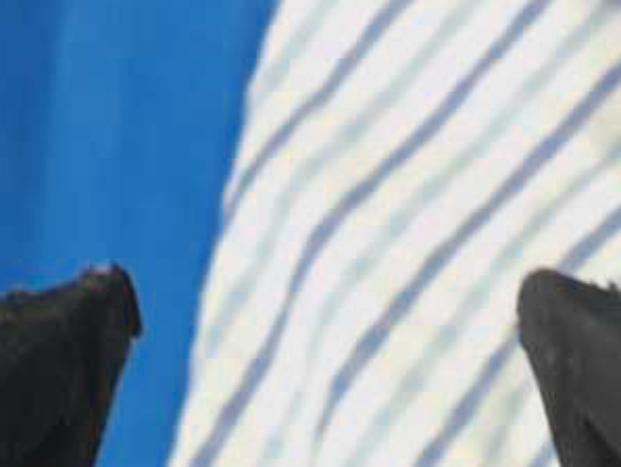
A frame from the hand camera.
How far back from the lens is pixel (609, 134) in inches? Leave out the unit.
=> 13.5
I want to know how far pixel (151, 32) is from the camera. Measure in inches. Leave out the unit.
=> 14.2
Estimate how far from the lens pixel (376, 461) is. Measure in inches. Leave out the unit.
=> 12.6
How far away does pixel (438, 136) sit from the point where this was shot in inches? Leave out the unit.
=> 13.4
